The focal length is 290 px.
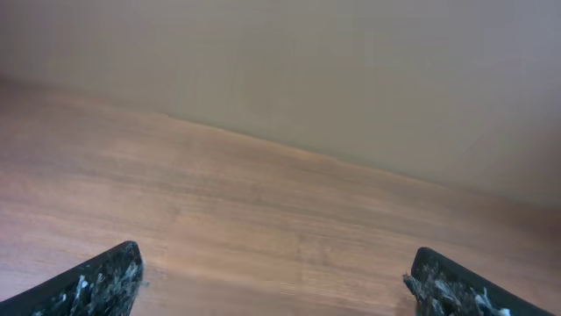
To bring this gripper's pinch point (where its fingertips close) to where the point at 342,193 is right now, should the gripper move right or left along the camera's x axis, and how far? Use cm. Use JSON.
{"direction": "right", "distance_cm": 11.3}

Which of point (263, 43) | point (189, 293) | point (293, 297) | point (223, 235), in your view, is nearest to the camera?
point (189, 293)

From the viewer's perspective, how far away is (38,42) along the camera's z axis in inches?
21.38

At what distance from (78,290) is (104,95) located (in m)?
0.640

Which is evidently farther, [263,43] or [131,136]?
[263,43]

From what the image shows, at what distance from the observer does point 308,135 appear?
638 millimetres

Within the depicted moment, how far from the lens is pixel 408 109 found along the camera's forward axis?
606mm

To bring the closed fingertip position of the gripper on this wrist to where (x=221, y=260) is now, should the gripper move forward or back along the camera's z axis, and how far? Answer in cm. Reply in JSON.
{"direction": "forward", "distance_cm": 22.2}

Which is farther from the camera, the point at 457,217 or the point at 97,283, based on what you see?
the point at 457,217

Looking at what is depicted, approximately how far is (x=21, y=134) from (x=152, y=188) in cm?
21.9

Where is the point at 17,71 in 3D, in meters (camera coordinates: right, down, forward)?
(-0.532, -0.176, 0.567)

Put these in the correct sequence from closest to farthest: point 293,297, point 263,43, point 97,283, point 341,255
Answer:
point 97,283
point 293,297
point 341,255
point 263,43

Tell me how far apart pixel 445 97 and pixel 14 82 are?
86.6cm

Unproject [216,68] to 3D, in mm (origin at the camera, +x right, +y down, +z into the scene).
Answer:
(-130, -182, 569)

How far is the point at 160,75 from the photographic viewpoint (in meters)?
0.576

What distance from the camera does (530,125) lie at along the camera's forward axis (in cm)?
62.1

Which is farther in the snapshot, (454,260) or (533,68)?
(533,68)

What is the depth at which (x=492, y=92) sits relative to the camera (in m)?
0.587

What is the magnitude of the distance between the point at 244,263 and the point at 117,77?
0.481 m

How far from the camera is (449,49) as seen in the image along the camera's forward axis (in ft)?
1.802

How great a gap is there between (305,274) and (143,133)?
37.4cm

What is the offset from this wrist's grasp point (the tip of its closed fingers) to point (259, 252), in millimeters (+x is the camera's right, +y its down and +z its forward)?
(-25, 79, 248)

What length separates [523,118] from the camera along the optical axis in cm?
61.5

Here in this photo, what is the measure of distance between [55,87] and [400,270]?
0.717 m

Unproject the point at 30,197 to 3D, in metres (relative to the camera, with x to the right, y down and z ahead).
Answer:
(-0.285, 0.043, 0.320)

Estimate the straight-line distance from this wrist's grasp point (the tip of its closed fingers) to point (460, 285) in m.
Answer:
0.052

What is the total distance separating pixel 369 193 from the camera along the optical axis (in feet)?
1.796
